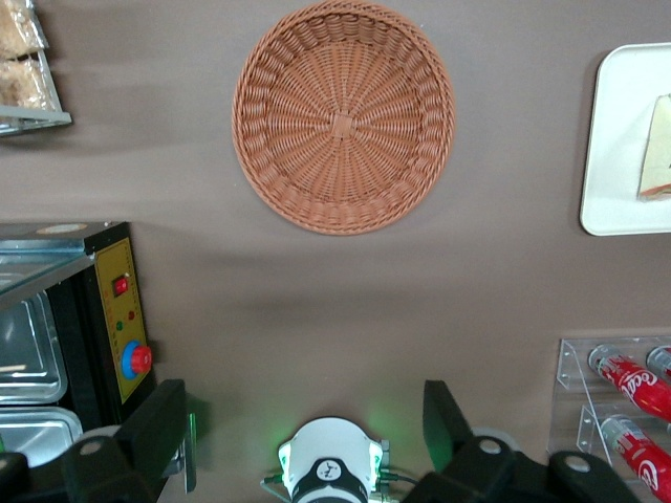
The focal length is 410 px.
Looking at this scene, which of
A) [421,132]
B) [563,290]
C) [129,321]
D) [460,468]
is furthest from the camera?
[563,290]

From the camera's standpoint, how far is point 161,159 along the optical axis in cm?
59.7

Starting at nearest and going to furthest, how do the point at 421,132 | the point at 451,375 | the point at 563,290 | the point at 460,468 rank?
the point at 460,468 → the point at 421,132 → the point at 563,290 → the point at 451,375

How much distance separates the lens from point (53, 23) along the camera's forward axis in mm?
546

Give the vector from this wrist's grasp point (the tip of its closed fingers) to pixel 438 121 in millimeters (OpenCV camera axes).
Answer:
(146, -234, 378)

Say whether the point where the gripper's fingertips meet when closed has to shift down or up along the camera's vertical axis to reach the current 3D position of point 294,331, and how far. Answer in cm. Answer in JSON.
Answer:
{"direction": "down", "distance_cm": 7.2}

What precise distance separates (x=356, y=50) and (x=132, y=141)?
346mm

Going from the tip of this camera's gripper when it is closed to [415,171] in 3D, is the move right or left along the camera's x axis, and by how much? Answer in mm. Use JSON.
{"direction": "right", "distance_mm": 120}

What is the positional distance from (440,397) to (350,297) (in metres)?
0.53

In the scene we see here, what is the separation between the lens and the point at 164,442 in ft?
0.43

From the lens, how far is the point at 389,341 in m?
0.68

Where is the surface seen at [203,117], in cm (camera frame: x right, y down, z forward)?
(-19.2, -19.9, 58.0)

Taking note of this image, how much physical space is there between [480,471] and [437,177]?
19.18 inches

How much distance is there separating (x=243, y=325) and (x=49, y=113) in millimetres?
402

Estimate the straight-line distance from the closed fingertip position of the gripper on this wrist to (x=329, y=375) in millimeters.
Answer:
555

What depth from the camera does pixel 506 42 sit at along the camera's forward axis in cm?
55.2

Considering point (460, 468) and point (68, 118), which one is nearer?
point (460, 468)

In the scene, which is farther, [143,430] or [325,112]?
[325,112]

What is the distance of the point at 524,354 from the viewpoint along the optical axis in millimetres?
686

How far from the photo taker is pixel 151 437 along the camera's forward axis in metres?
0.12

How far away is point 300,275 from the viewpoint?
646 millimetres

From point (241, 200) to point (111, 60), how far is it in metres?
0.26

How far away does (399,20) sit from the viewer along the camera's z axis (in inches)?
19.54

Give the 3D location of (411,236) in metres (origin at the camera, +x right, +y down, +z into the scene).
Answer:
(0.113, -0.032, 0.629)

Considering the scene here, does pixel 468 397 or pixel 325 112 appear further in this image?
pixel 468 397

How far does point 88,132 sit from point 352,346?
1.697ft

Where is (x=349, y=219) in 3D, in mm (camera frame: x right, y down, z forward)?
(16, -53, 584)
